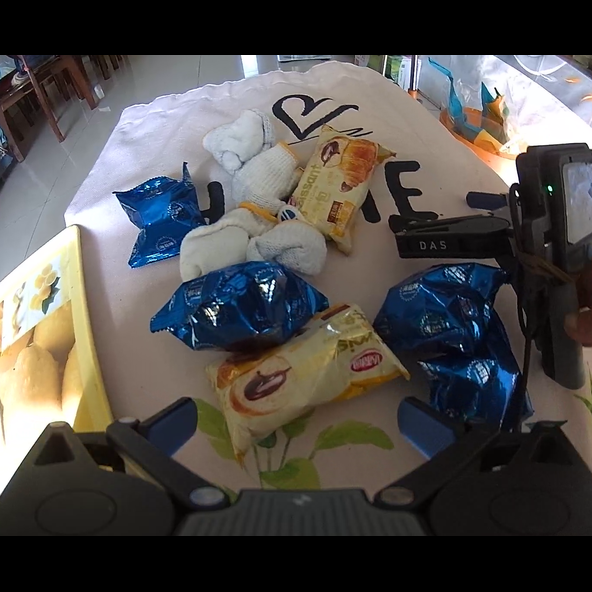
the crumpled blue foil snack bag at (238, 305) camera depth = 6.7 inches.
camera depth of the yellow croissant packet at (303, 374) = 7.3 inches.
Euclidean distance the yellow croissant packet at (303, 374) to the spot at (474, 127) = 20.5 inches.
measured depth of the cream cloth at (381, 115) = 14.4 inches.
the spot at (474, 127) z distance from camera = 17.3 inches.
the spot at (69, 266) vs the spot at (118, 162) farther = The spot at (118, 162).
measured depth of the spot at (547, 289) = 6.2 inches.
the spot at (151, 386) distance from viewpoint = 9.0 inches.
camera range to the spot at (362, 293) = 10.3 inches.
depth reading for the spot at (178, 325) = 7.1 inches.
